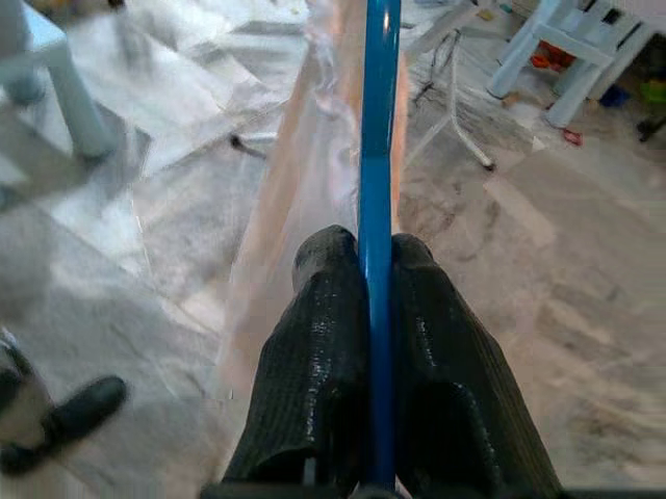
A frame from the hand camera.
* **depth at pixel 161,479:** 71.5 cm
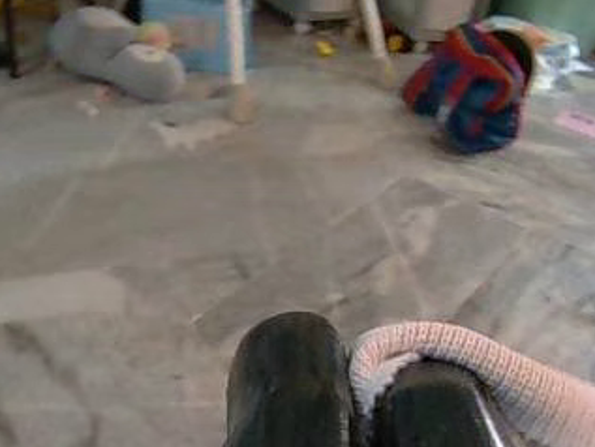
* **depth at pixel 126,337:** 120.6 cm
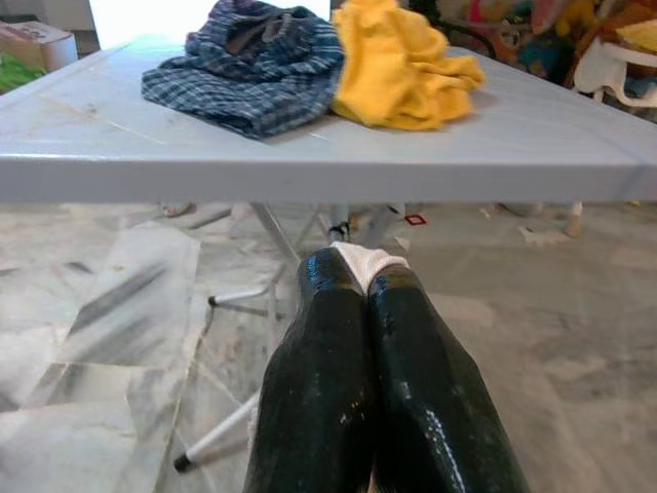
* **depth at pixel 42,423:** 95.1 cm
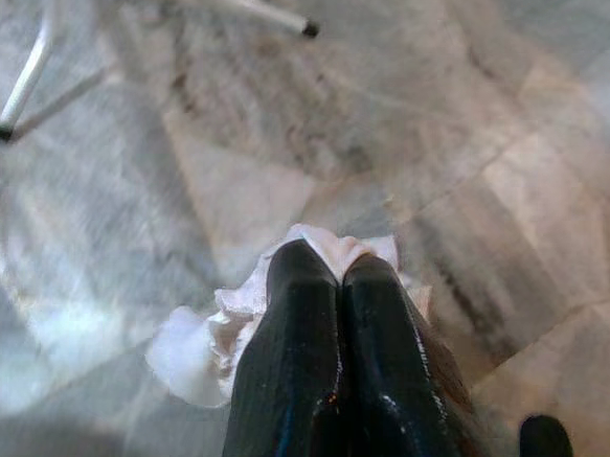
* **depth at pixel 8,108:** 74.7 cm
